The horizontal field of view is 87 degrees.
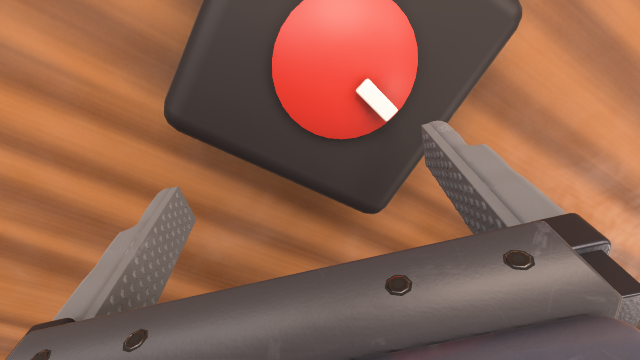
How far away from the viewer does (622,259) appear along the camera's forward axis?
330 mm

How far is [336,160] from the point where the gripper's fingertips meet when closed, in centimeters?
3.6

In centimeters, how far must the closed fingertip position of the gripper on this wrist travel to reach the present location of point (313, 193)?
9.7

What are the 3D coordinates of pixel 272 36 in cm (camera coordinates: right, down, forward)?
(-2.1, -6.5, 15.3)

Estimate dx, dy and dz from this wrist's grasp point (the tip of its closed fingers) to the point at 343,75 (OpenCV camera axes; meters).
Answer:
(0.019, -0.045, -0.001)

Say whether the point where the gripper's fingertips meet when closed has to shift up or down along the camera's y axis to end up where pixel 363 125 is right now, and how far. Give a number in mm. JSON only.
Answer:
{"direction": "up", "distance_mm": 25}

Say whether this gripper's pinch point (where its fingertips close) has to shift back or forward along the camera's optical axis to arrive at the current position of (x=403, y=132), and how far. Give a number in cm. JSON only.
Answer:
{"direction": "forward", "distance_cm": 2.8}

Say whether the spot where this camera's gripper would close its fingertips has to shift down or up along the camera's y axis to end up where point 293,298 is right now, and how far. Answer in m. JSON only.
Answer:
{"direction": "down", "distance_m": 0.024}

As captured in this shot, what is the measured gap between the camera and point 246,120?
170mm

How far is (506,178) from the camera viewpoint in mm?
98

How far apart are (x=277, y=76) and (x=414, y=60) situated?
0.065 meters

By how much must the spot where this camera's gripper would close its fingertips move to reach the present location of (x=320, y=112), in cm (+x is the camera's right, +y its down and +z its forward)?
(0.9, -3.0, 0.8)

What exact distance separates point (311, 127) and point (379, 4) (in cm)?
6.3

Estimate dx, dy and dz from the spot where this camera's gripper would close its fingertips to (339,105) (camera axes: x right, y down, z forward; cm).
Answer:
(1.8, -3.3, 0.6)

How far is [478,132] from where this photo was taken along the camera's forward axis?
246 millimetres

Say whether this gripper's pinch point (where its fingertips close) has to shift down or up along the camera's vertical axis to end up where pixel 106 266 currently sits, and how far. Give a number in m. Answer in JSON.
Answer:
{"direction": "down", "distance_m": 0.031}

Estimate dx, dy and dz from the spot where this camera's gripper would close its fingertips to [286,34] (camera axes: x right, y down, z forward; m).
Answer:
(-0.006, -0.061, -0.006)

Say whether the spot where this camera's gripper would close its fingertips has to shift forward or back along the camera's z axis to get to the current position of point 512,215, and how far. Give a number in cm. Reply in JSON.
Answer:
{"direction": "back", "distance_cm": 7.0}

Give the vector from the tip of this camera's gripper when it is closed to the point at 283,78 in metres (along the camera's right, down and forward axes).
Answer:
(-0.008, -0.044, 0.001)

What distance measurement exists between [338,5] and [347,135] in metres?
0.060
